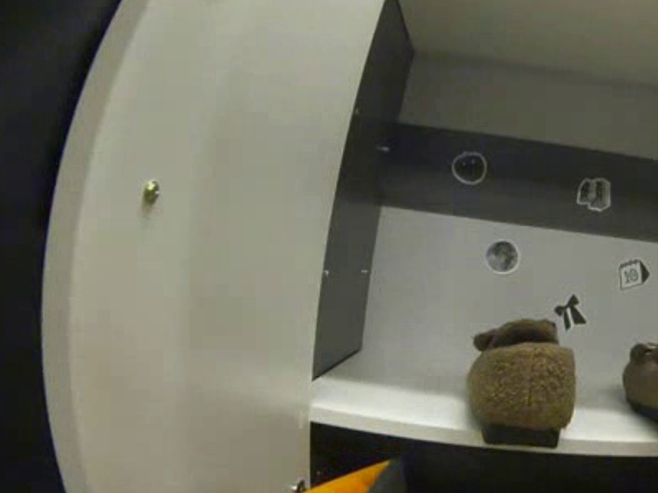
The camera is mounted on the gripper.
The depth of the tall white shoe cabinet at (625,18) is 432 millimeters.
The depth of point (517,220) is 619 millimeters.
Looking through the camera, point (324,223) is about 400 millimeters away.
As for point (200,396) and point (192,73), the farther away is point (200,396).
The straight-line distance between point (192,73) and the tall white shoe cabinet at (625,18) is 462 millimeters.
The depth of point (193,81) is 198 millimeters.
